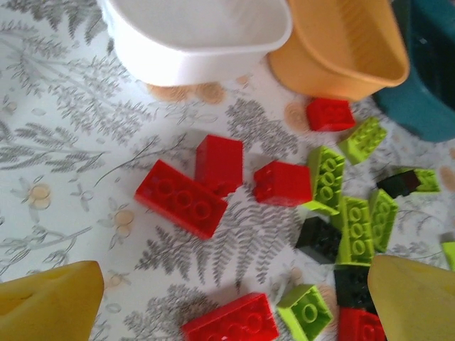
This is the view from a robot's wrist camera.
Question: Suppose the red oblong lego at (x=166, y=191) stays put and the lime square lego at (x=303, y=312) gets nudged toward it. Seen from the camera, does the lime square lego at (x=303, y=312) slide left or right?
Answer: left

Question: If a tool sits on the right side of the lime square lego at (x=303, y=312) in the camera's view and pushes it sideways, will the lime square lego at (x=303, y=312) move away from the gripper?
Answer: no

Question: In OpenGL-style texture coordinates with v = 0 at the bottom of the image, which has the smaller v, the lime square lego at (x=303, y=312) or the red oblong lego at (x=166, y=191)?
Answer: the lime square lego

